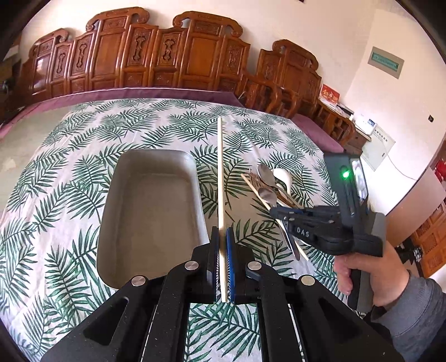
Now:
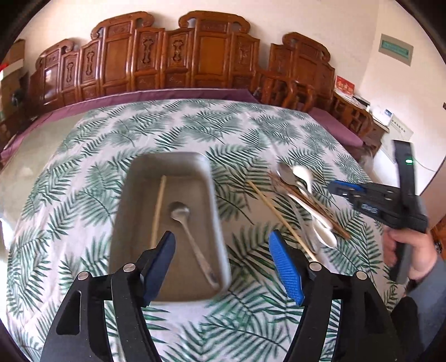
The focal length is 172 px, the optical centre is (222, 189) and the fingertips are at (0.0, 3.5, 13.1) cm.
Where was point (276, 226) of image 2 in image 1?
[256, 224]
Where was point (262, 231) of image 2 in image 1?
[242, 228]
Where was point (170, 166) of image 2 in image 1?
[157, 164]
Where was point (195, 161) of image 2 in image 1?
[181, 160]
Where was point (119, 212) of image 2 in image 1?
[106, 206]
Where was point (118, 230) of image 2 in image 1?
[106, 223]
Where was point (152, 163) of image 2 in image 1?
[140, 159]
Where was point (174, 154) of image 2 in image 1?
[161, 151]
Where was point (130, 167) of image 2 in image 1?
[118, 162]
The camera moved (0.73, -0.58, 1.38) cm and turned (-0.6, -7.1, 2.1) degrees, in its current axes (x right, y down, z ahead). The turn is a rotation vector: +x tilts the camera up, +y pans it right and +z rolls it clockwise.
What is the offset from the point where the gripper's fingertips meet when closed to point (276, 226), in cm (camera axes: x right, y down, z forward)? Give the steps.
Same point in image 1: (256, 224)
Lens distortion: small
Corrected for the turn = (256, 224) rotated by (0.6, 7.1, -2.1) degrees = (280, 222)
Parallax in x = 280 - 276 = 4 px, too small to triangulate
Estimated depth: about 25.7 cm
Right of the camera: about 8.5 cm
Down from the camera: about 5.8 cm
From the fingertips = (right, down, depth) - fingertips = (8.5, 5.8, 25.7) - (0.0, 3.5, 13.1) = (8.5, 2.3, 12.6) cm
Between the fingers? no
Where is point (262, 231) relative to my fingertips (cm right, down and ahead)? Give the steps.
Same point in image 1: (242, 228)
Lens distortion: small
Corrected for the turn = (242, 228) rotated by (0.6, 7.1, -2.1) degrees = (265, 226)
Parallax in y = 226 - 231 = -5 px, too small to triangulate
Estimated depth: about 24.7 cm
Right of the camera: about 5.9 cm
Down from the camera: about 6.3 cm
From the fingertips = (right, down, depth) - fingertips = (5.9, 6.3, 24.7) - (0.0, 3.5, 13.1) = (5.9, 2.8, 11.6) cm
Between the fingers? no
